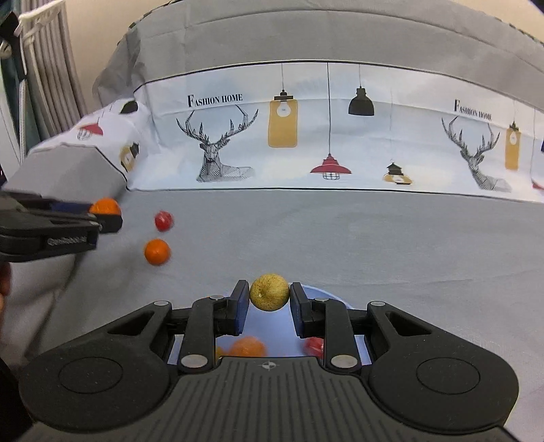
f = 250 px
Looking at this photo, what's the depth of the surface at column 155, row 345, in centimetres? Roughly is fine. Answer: 7 cm
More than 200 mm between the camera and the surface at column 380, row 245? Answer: yes
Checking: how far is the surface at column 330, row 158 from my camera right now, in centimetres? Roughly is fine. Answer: 51 cm
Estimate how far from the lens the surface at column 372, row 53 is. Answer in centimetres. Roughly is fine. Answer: 42 cm
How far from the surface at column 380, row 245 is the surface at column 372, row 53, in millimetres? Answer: 417 mm
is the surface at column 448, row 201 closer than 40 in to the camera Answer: yes
